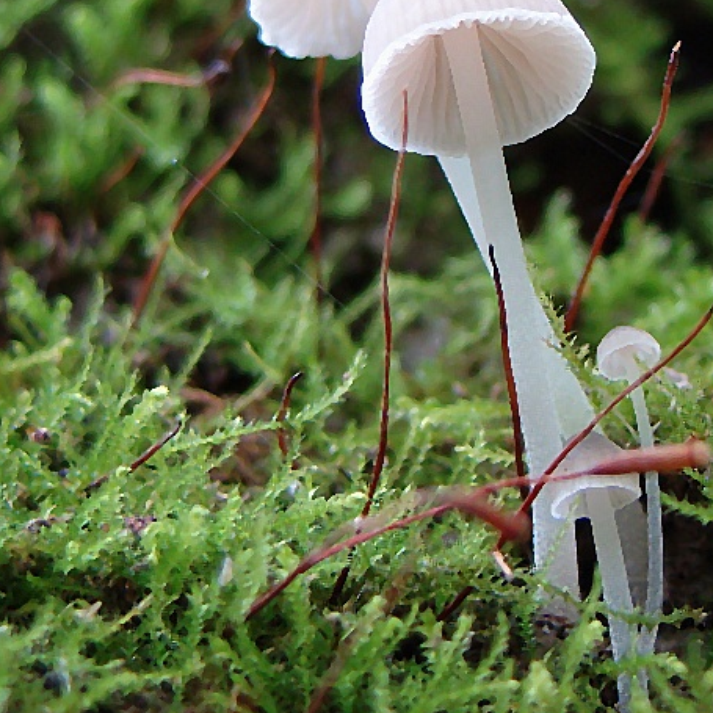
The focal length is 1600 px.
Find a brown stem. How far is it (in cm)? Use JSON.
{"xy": [495, 514], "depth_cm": 6.0}
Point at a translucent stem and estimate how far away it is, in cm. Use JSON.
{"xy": [510, 265], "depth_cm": 7.0}
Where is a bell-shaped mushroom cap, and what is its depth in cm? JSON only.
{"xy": [506, 43], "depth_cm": 7.3}
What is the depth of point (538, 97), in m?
0.076
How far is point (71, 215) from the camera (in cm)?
9.6
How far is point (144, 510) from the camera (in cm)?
7.0
